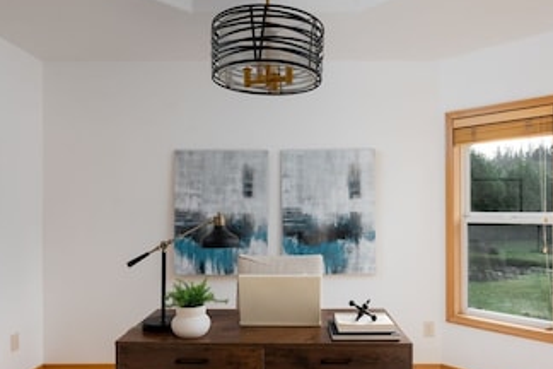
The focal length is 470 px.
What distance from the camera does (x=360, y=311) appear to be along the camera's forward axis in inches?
78.6

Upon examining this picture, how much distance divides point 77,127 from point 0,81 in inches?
23.3

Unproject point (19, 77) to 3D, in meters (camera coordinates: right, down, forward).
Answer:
(-1.80, -0.74, 3.43)

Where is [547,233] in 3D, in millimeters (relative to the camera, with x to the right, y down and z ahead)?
(1831, 334, 3094)

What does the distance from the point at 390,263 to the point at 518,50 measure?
5.66 feet

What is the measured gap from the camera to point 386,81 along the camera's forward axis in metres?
3.58

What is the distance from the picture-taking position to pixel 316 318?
6.48ft

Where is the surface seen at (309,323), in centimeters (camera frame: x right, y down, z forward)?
(15, 60, 199)

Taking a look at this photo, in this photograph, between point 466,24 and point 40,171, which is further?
point 40,171

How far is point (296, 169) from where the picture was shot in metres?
3.54

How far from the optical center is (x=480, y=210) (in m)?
3.40

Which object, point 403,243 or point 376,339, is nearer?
point 376,339

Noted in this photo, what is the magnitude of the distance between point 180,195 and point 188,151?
341 mm

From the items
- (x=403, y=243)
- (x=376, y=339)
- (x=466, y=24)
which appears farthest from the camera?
(x=403, y=243)

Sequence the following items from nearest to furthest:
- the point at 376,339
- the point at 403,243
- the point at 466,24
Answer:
the point at 376,339
the point at 466,24
the point at 403,243

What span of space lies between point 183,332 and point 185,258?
1.73 meters

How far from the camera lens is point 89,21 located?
9.60 ft

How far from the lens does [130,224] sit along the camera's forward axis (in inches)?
142

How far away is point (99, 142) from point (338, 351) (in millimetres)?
2648

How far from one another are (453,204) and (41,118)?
125 inches

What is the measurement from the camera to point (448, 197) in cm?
344

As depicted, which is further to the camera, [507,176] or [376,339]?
[507,176]

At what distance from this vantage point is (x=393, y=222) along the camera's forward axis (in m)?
3.52
